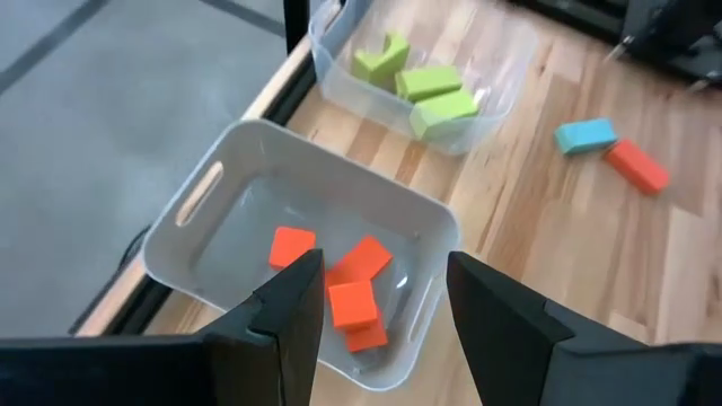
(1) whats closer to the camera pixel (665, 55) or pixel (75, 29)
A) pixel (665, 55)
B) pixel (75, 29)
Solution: A)
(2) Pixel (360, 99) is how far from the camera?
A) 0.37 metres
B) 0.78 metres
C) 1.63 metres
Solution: A)
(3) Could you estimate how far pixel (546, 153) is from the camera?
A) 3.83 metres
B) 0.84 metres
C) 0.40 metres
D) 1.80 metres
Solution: C)
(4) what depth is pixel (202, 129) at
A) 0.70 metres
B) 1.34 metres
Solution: B)
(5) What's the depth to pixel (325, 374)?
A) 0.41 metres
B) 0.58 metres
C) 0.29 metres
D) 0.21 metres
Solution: C)
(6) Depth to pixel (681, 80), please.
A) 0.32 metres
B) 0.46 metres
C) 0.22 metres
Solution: B)
